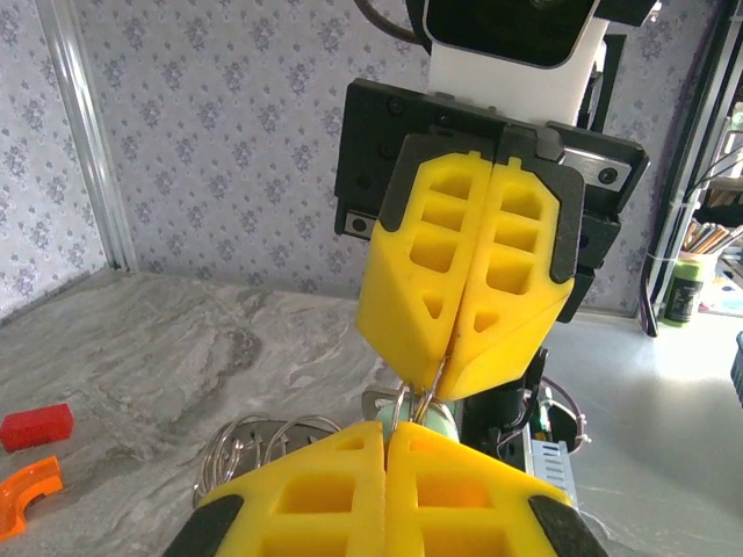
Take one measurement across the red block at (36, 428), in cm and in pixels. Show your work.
Physical size ~ 3.9 cm
Endpoints: (32, 410), (40, 444)
Apparent size = sqrt((40 - 32)**2 + (444 - 410)**2) = 35 px
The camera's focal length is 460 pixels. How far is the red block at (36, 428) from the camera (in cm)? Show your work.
Depth = focal length * physical size / apparent size = 460 * 3.9 / 35 = 51.3 cm
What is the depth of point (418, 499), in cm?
6.6
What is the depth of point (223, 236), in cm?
91.0
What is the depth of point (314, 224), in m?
0.85
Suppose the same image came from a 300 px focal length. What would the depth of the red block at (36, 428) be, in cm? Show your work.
Depth = focal length * physical size / apparent size = 300 * 3.9 / 35 = 33.4 cm
